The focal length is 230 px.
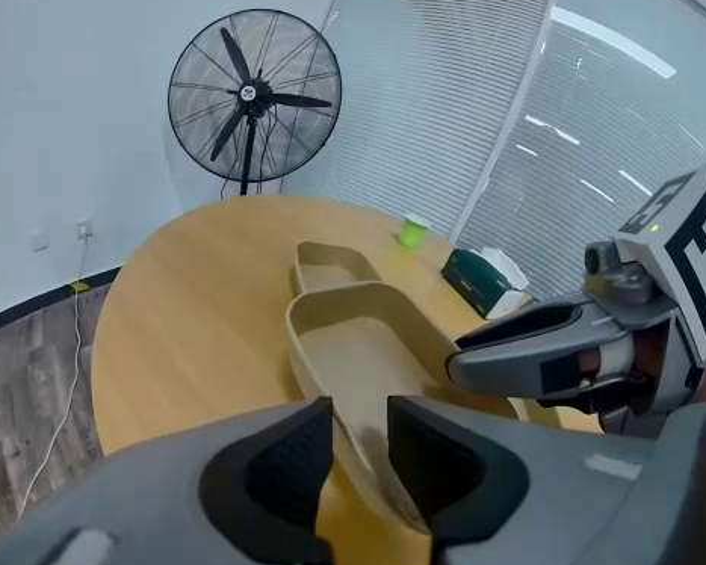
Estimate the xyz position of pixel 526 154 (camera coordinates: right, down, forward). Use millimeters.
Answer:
(631, -472, 654)

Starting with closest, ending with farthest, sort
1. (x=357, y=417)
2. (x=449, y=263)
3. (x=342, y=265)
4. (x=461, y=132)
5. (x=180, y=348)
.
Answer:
(x=357, y=417), (x=180, y=348), (x=342, y=265), (x=449, y=263), (x=461, y=132)

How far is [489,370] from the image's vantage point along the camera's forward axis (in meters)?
0.109

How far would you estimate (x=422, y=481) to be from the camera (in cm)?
7.9

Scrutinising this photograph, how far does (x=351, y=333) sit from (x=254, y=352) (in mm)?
96

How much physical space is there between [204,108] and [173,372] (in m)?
1.099

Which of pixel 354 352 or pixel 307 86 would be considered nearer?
pixel 354 352

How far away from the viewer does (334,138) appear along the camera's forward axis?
1071 mm

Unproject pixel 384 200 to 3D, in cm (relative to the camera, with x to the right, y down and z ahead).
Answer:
(14.7, -38.5, 102.7)

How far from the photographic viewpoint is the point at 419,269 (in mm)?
497

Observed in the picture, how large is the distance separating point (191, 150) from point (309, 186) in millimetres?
635

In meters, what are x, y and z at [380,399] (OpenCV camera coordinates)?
(0.020, 0.085, 0.152)

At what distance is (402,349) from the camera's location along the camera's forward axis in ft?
0.637

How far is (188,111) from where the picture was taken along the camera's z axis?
0.709m

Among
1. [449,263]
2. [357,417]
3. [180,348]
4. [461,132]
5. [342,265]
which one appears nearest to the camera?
[357,417]

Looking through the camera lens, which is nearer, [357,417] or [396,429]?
[396,429]

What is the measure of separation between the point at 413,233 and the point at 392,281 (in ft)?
0.721

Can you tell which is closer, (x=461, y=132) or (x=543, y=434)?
(x=543, y=434)

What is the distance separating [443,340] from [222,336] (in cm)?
20.4

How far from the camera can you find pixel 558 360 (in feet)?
0.278

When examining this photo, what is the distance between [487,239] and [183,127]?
53.07 inches

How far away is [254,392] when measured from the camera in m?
0.172

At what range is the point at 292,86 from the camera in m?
0.781
